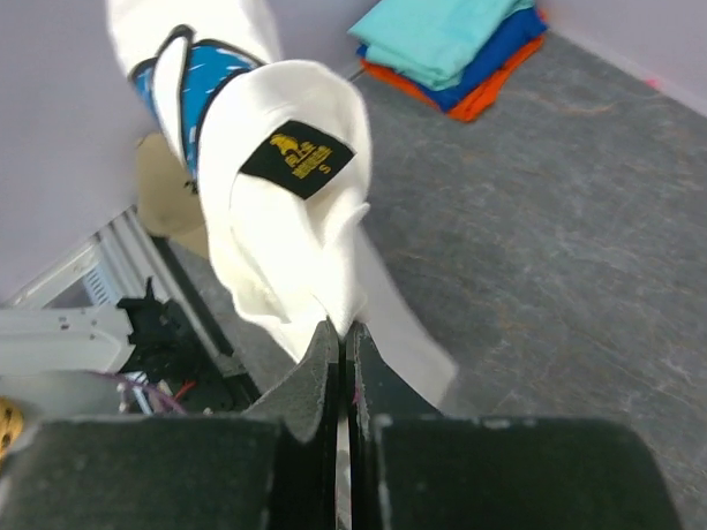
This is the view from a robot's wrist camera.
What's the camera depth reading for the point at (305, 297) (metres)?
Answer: about 0.145 meters
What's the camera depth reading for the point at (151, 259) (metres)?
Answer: about 0.724 meters
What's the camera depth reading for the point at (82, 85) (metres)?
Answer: about 0.595 meters
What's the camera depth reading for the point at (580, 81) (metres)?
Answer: about 0.678 meters
